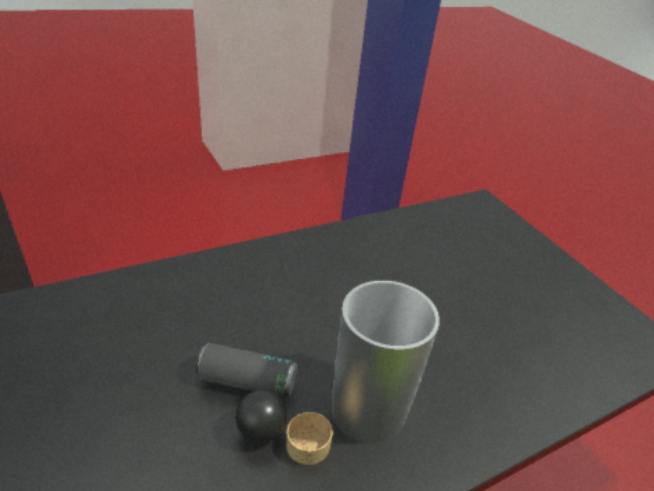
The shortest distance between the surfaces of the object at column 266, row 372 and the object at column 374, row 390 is 58 mm.
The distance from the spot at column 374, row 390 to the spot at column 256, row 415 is 152 mm.
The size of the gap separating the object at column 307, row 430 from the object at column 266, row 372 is 42 mm.
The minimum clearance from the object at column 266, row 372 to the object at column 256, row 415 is 14 mm.
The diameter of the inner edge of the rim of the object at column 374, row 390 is 109 mm.
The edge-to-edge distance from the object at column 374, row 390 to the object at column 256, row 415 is 66 mm.
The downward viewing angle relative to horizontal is 37 deg.
